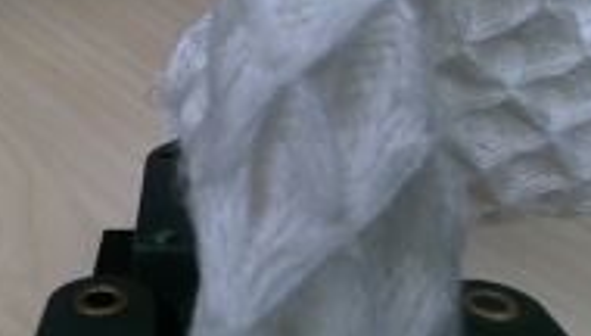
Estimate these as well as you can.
What's the range from the camera to the point at [542, 231] in cm? Roughly is fine. -> 20 cm
Quick one: depth of the point at [337, 20] in cm? Roughly is fine. -> 6 cm
Say which is more distant from the camera: the point at [153, 66] or the point at [54, 306]. -> the point at [153, 66]
